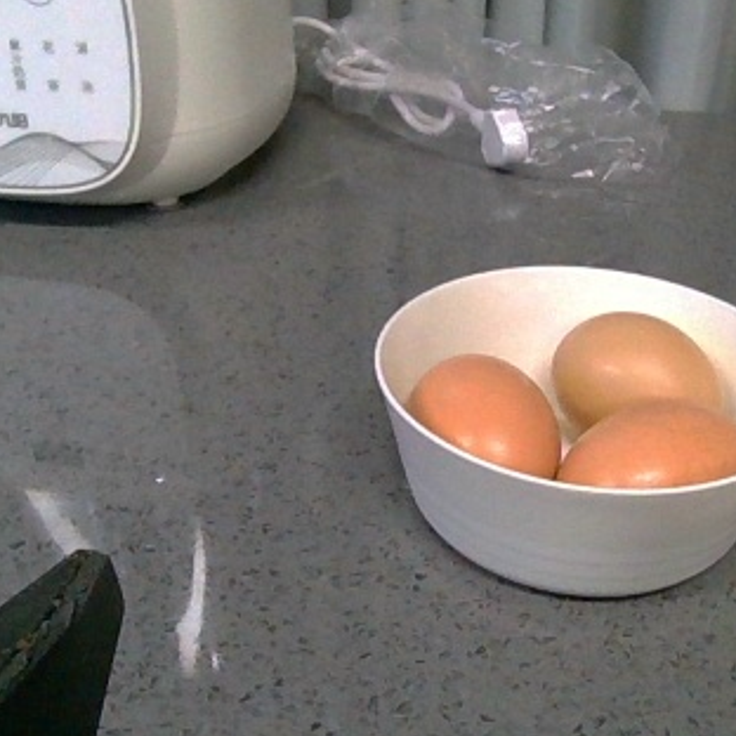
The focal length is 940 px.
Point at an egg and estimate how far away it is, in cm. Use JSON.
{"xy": [482, 404], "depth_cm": 25.0}
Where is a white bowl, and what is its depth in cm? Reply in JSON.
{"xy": [555, 536], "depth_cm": 22.3}
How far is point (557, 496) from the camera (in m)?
0.213
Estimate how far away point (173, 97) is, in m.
0.423
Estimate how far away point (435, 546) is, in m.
0.263
